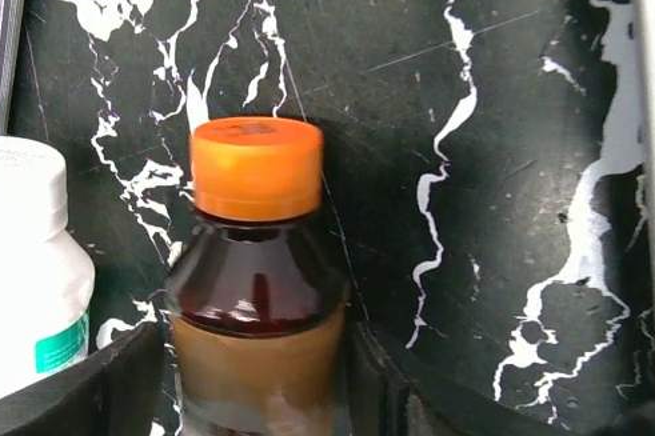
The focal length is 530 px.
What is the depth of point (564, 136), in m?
0.116
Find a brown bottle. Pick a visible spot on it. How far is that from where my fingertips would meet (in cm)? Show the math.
Where the fingertips would meet: pixel (253, 330), depth ≈ 14.9 cm
Brown bottle: pixel (256, 294), depth ≈ 11.6 cm
Ahead = object depth - fingertip depth = 11.6 - 14.9 = -3.3 cm
Right of the fingertips ≈ 0.2 cm
Down from the fingertips ≈ -1.2 cm
Total distance = √(ahead² + right² + down²) = √((-3.3)² + 0.2² + (-1.2)²) = 3.5 cm
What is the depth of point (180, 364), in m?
0.132
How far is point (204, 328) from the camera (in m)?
0.119
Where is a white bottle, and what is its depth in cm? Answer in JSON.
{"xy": [10, 280], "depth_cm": 14.1}
